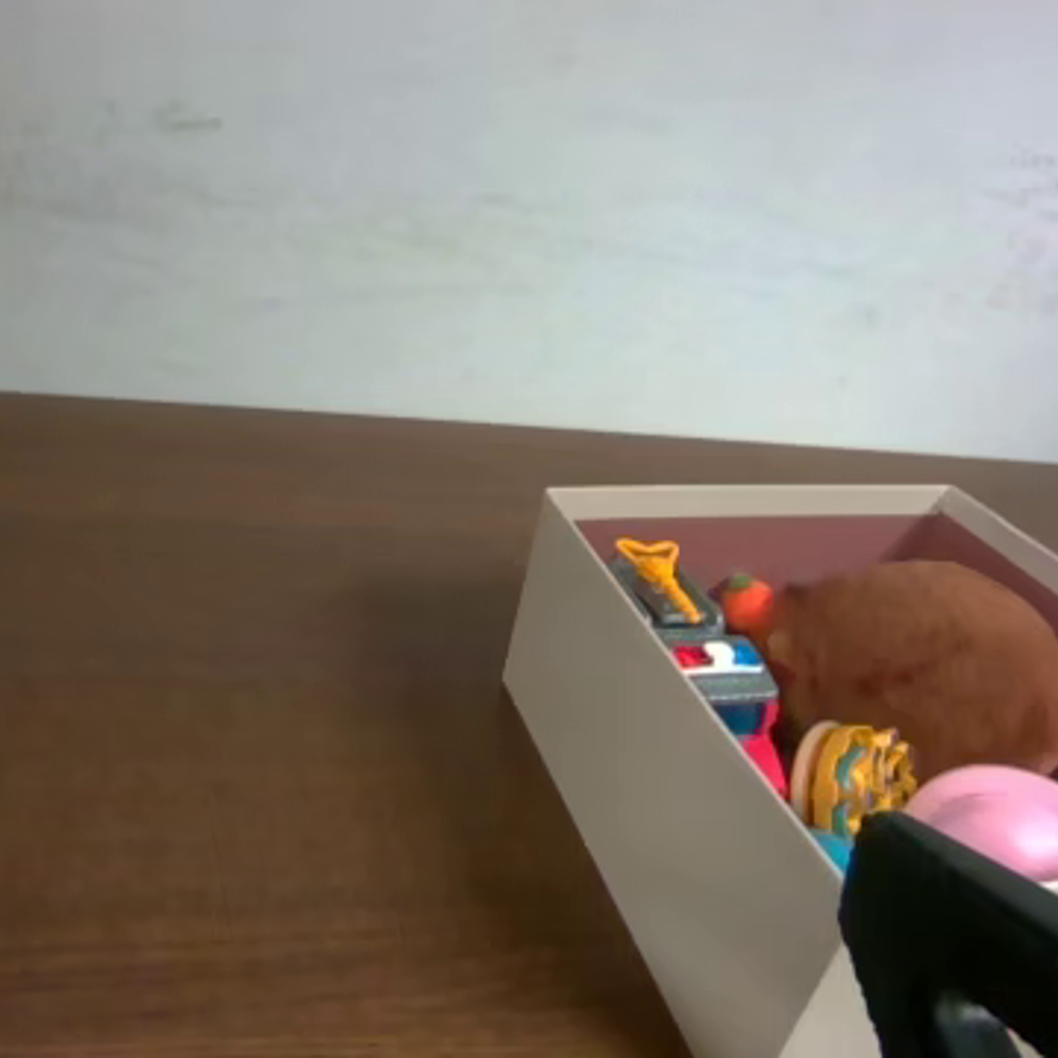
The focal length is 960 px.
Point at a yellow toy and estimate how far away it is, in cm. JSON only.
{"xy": [850, 780], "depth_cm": 31.0}
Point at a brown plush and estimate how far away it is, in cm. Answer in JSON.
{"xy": [909, 648], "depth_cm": 33.4}
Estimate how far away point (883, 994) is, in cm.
8.9
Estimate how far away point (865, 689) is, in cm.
34.1
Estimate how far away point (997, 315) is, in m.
0.649
